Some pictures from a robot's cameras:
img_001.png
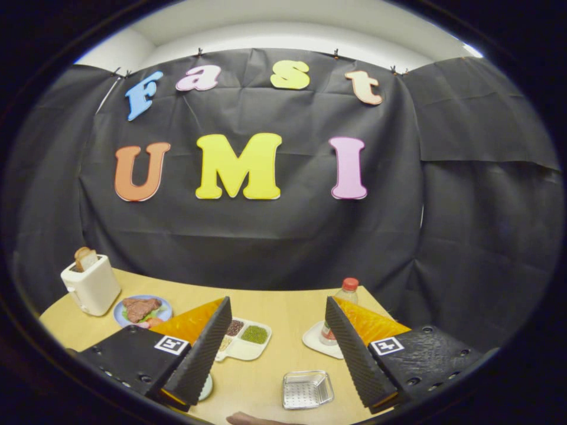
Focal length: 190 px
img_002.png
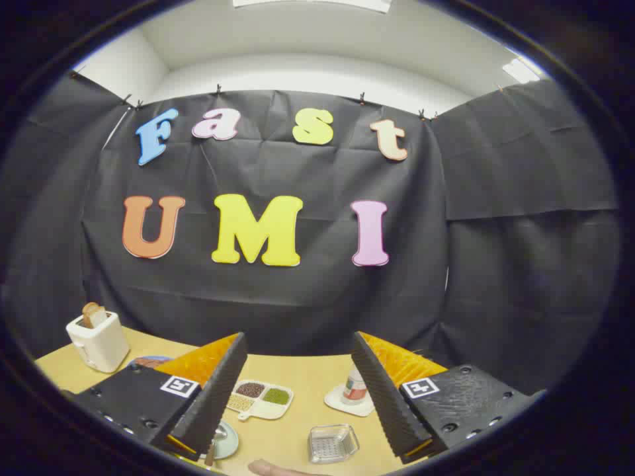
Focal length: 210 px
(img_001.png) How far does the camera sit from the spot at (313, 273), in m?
0.781
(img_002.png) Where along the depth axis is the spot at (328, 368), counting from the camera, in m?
0.582
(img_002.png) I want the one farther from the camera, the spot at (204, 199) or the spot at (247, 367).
spot at (204, 199)
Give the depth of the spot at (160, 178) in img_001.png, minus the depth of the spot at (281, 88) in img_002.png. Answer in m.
-0.223
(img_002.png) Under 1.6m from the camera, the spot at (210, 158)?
Yep
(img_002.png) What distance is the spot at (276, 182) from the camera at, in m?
0.849
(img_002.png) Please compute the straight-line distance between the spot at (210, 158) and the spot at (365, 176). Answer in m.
0.714
